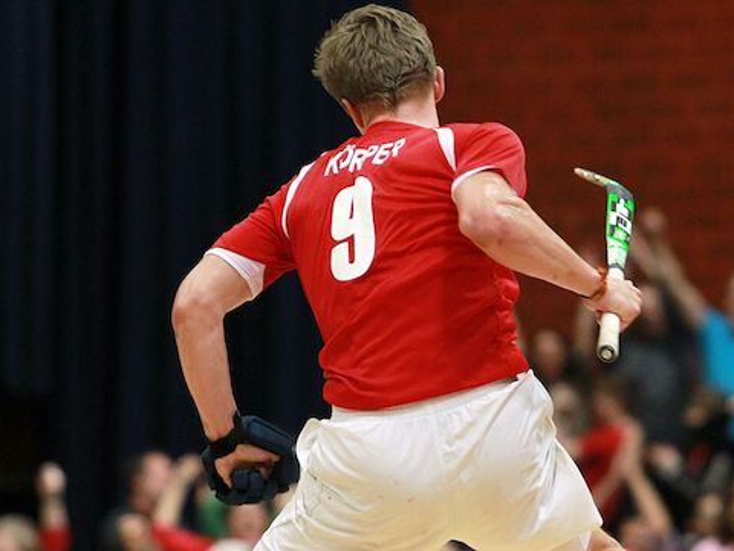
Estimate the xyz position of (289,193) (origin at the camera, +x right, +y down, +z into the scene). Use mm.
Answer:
(-187, -198, 8761)

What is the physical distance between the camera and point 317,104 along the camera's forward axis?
23.9 meters

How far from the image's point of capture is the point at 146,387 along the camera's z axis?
2353 cm

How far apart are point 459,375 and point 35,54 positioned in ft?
49.5

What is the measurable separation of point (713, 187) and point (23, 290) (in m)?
4.54

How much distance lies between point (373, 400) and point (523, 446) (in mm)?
355

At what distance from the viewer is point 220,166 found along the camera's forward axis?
23762mm

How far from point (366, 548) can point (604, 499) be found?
10.4m

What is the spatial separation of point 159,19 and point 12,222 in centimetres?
173

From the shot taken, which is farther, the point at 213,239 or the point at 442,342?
the point at 213,239

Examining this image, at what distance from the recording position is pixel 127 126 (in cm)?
2357

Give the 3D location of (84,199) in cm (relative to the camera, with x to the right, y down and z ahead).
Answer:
(-183, -49, 2358)

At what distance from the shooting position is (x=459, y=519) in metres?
8.20

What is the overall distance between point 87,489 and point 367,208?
15346 millimetres

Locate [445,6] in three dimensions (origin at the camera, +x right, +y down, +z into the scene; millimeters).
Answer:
(534, -1820, 24574)

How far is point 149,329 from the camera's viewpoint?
23565mm

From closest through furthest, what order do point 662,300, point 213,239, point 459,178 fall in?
point 459,178
point 662,300
point 213,239

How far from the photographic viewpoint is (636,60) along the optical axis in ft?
79.0

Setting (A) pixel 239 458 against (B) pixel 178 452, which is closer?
(A) pixel 239 458

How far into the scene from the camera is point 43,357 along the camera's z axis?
76.3ft

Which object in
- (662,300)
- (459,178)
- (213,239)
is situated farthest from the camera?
(213,239)

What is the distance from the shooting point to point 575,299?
23923 mm
